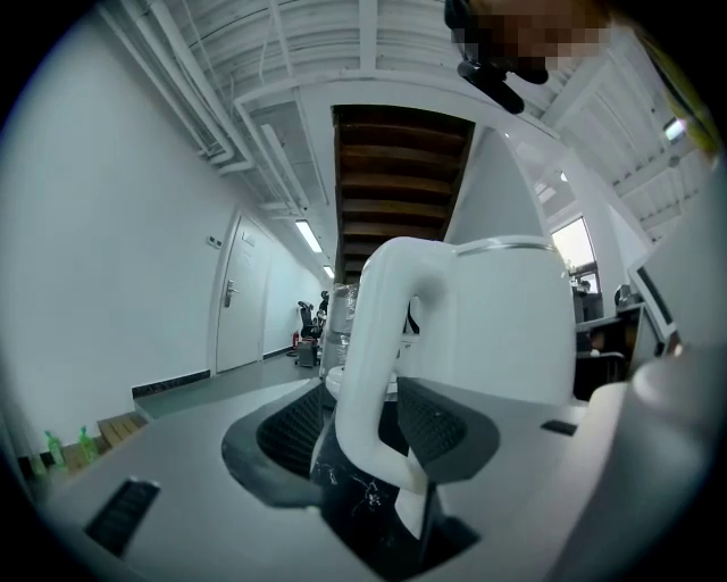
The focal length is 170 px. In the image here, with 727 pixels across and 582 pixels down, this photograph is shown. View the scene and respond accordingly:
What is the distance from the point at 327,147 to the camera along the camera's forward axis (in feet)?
4.46

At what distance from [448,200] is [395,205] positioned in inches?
23.30

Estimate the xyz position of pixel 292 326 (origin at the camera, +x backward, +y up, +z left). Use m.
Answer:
(-3.948, -0.833, 1.738)

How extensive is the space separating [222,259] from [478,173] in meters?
2.97

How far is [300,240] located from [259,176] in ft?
6.21

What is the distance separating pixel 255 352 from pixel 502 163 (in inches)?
151.49

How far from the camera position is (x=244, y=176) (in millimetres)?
1759

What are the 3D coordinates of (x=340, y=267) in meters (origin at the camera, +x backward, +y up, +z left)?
(-2.392, 0.352, 0.338)

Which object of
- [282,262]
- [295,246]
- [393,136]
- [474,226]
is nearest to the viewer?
[393,136]

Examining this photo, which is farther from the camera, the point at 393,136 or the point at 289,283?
the point at 289,283

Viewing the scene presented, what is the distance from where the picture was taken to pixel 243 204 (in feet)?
6.30

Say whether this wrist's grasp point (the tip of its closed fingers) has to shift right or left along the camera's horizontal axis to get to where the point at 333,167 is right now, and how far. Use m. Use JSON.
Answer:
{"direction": "left", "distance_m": 0.344}

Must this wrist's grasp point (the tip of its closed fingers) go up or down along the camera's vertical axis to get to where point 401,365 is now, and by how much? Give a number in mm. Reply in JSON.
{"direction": "down", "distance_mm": 446}

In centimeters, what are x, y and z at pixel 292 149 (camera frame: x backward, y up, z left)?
(-154.9, 164.8, 82.2)

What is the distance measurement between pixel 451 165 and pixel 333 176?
50.46 inches

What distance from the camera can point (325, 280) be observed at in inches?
173.87

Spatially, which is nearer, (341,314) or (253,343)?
(341,314)

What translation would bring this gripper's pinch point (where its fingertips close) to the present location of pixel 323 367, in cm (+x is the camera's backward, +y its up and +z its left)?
(-128.9, -60.0, 36.3)

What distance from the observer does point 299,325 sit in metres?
4.39

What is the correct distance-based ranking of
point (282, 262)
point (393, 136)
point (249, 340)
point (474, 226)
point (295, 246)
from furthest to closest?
point (295, 246), point (282, 262), point (249, 340), point (474, 226), point (393, 136)

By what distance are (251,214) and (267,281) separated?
1.15 m

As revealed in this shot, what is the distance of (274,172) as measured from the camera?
1.54 meters

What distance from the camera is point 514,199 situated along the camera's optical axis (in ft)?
3.06

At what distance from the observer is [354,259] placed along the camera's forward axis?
7.868 feet

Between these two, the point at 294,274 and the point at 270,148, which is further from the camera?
the point at 294,274

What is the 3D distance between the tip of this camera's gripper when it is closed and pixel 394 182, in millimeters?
1879

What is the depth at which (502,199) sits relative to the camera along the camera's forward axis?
1.05m
